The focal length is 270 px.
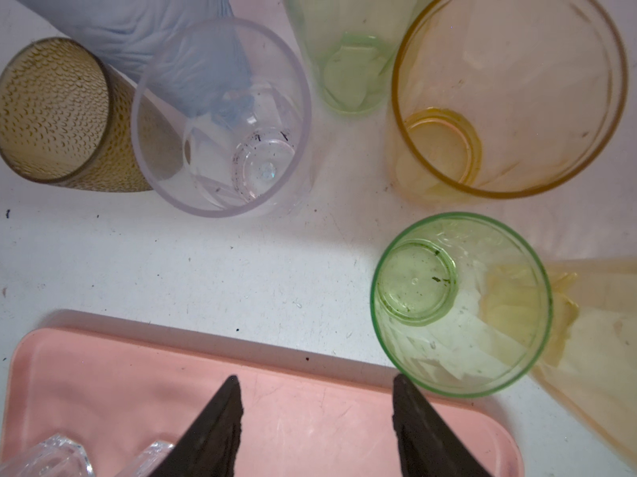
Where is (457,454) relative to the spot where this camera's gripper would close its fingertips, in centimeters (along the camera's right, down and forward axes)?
(3.5, -0.5, -3.3)

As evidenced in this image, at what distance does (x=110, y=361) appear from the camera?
212 mm

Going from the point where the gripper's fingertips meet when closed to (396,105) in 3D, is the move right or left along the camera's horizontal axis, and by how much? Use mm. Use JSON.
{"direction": "right", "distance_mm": 34}

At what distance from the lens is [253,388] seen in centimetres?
19.9

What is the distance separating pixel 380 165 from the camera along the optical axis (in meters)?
0.197

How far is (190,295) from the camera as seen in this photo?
8.25 inches

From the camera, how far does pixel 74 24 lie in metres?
0.101

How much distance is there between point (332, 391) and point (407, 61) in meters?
0.193

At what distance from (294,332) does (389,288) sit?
0.252 feet

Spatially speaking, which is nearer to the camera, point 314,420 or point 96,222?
point 314,420

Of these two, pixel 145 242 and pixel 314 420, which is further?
pixel 145 242

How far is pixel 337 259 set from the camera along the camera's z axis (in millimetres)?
198

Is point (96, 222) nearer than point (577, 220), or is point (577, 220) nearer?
point (577, 220)

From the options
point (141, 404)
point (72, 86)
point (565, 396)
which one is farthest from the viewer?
point (141, 404)

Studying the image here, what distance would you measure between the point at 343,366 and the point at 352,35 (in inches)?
7.34

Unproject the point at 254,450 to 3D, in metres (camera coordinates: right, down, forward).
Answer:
(-0.048, 0.148, 0.198)

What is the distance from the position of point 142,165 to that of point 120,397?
19.2 centimetres

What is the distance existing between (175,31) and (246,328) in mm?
175

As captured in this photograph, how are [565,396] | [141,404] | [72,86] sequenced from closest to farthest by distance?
1. [72,86]
2. [565,396]
3. [141,404]

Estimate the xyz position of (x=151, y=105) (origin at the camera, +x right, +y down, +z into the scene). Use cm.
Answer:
(-8.0, -6.0, 12.7)

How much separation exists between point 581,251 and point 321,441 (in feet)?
0.705

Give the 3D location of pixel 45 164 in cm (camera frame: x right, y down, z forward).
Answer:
(-16.1, -4.1, 15.4)

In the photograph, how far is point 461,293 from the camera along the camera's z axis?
0.188m

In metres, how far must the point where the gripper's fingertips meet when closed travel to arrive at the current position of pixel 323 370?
0.110

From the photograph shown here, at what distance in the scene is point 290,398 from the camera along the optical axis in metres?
0.196

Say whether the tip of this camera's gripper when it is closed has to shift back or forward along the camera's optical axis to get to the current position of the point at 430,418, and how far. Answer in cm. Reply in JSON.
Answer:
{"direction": "back", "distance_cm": 2.2}

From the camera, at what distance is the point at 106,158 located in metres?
0.139
